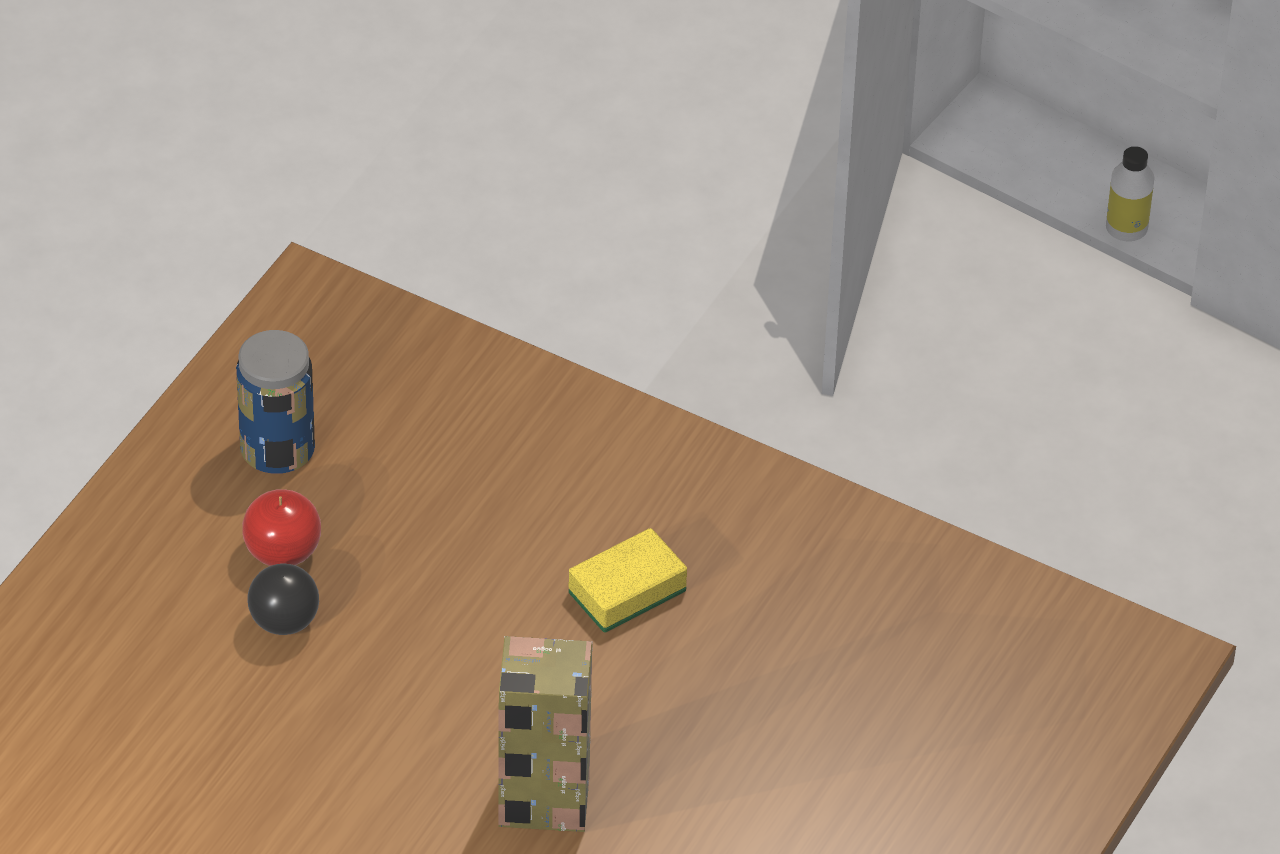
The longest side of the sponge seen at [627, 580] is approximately 0.10 m.
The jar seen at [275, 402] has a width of 0.07 m.
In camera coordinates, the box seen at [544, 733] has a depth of 4.85 m.
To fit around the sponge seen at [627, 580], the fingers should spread 0.07 m.
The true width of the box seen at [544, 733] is 0.08 m.
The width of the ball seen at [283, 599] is 0.06 m.
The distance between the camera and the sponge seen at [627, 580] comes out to 5.11 m.
